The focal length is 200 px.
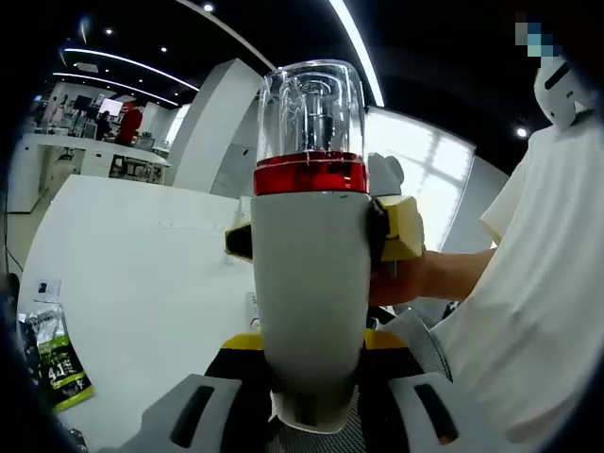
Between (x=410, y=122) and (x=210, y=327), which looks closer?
(x=210, y=327)

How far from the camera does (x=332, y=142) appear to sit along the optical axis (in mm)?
66

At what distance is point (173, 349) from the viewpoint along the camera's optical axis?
0.189 metres

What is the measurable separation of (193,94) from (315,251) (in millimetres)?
6160

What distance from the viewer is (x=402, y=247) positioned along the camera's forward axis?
63 millimetres

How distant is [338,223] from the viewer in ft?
0.209

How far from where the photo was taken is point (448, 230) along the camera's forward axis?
6.859 feet

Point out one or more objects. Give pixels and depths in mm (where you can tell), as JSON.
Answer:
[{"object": "white table", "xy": [142, 274], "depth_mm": 274}, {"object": "bottle", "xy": [310, 283], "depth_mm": 63}, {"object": "green-and-black packet", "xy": [57, 363]}]

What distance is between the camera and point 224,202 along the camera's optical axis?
1.124m

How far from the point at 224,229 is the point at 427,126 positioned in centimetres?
291.1

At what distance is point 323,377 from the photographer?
0.220 feet

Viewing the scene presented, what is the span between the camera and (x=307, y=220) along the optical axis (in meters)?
0.063

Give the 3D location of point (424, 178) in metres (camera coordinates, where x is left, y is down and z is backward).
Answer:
(-1.494, -0.756, -2.225)

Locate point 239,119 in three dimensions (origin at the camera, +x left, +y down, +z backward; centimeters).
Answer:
(114.6, -189.0, -266.3)

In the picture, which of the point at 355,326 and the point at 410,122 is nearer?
the point at 355,326

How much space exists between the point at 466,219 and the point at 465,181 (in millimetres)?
512

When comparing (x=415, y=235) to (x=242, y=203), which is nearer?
(x=415, y=235)

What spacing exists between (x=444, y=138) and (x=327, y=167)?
306.7cm
